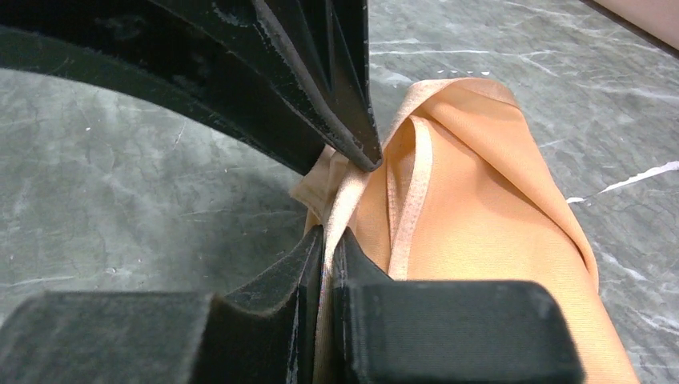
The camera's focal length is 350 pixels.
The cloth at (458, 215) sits 0.057 metres from the gripper's fingertips.
